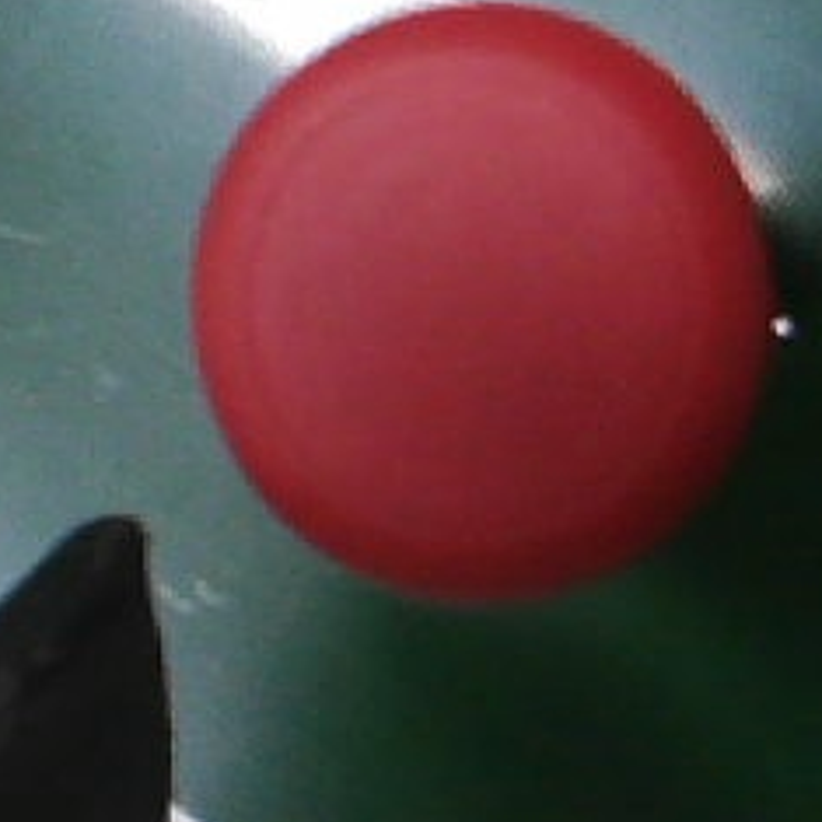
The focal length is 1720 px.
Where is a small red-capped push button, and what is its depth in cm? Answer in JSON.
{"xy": [484, 295], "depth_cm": 11.0}
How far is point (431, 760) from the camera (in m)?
0.18
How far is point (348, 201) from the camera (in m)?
0.11
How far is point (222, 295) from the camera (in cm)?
11.3
